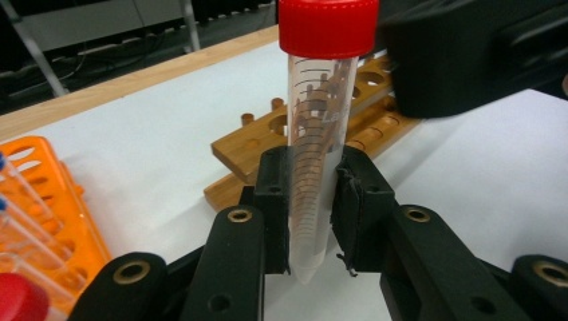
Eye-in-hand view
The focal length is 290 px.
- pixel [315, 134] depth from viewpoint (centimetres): 7
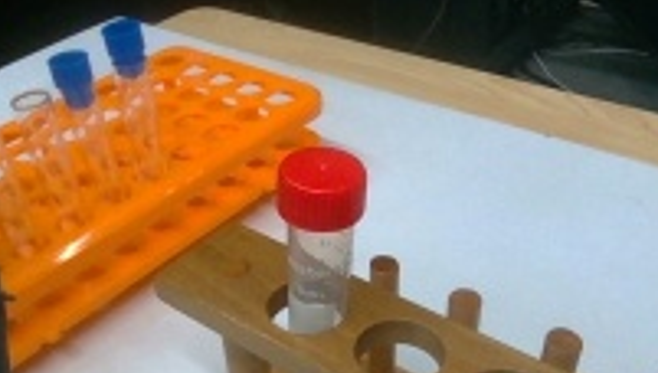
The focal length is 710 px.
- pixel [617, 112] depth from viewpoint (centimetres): 49
